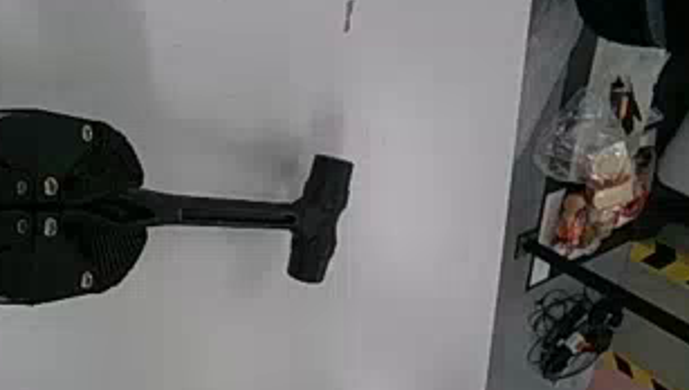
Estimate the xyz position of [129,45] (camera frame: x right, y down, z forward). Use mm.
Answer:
(-97, -67, 211)

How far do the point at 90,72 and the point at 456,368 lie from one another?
402mm

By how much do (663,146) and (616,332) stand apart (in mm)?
956

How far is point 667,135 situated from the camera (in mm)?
2038

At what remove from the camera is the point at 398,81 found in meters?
0.301

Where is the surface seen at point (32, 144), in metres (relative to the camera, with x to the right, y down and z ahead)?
(-0.088, -0.014, 0.129)

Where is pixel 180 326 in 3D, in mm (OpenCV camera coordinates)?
(-99, 79, 284)

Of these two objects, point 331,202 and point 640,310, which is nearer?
point 331,202

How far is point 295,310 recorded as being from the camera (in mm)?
328

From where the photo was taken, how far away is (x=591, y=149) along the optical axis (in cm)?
174.1

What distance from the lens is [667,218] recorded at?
217.4cm

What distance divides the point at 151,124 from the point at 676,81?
85.51 inches

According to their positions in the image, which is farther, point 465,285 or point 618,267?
point 618,267

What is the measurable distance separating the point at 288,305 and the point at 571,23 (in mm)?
1457

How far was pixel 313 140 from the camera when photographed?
0.933ft

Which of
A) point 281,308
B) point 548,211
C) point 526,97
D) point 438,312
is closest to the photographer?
point 281,308

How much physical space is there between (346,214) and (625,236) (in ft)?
7.228

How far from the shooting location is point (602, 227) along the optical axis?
6.269ft

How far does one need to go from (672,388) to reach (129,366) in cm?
267.5

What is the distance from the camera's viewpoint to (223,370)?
315mm

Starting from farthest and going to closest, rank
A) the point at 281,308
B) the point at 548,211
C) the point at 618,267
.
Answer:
the point at 618,267, the point at 548,211, the point at 281,308

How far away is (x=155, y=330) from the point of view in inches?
10.86

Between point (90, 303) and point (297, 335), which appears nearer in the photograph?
point (90, 303)
